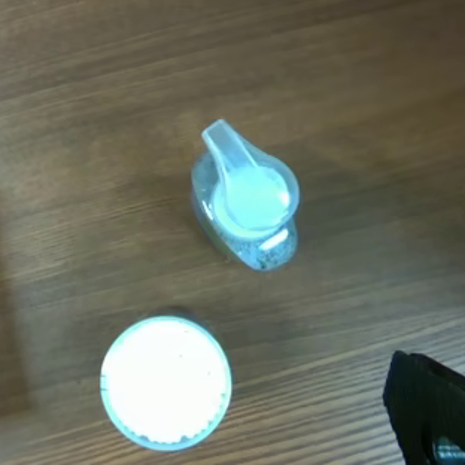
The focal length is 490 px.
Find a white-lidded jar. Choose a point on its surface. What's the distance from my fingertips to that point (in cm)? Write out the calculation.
Where the fingertips would meet: at (166, 372), depth ≈ 9.5 cm
White-lidded jar: at (166, 380), depth ≈ 30.2 cm
Forward = object depth - fingertip depth = 30.2 - 9.5 = 20.7 cm
Right of the fingertips ≈ 0.0 cm
Down from the fingertips ≈ 8.2 cm
Straight-line distance = sqrt(forward^2 + right^2 + down^2) = sqrt(20.7^2 + 0.0^2 + 8.2^2) = 22.3 cm
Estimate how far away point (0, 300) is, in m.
0.386
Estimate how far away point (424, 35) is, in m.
0.408
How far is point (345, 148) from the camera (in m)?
0.396
